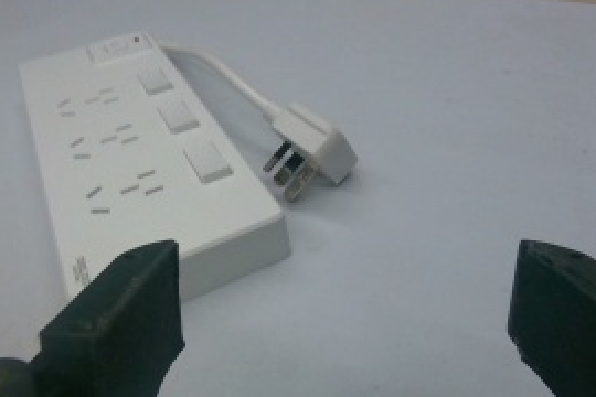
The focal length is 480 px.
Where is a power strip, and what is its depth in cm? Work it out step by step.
Position in the image: (151, 179)
Edges: (44, 191), (234, 149)
Size in pixels = sqrt((234 - 44)^2 + (191 - 149)^2) = 195 px
Actual size ≈ 8.5 cm
Distance = focal length * actual size / size in pixels = 480 * 8.5 / 195 = 20.9 cm
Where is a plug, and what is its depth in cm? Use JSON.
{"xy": [323, 157], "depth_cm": 21.4}
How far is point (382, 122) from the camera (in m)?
0.273
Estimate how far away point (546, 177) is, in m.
0.233
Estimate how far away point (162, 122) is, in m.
0.241
